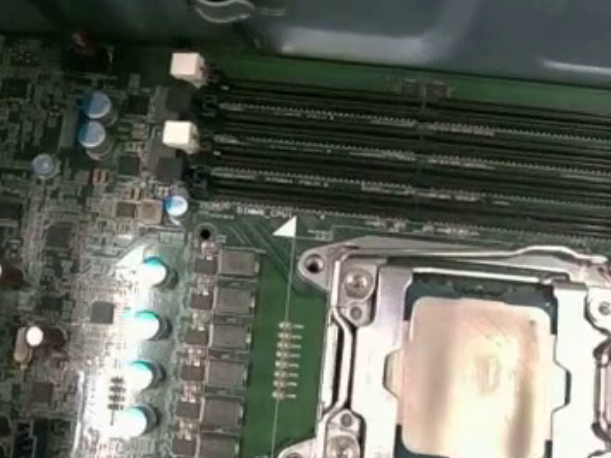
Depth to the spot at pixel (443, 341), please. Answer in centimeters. It's 18.5 centimeters away.
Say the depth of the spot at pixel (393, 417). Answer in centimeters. Roughly 18.1 centimeters from the viewpoint.
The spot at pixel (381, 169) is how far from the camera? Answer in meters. Looks like 0.200 meters.
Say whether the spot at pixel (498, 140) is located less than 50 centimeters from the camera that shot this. Yes.
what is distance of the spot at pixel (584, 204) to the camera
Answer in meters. Roughly 0.200 meters from the viewpoint.
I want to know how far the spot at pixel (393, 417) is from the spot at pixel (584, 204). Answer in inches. The distance is about 3.3 inches.
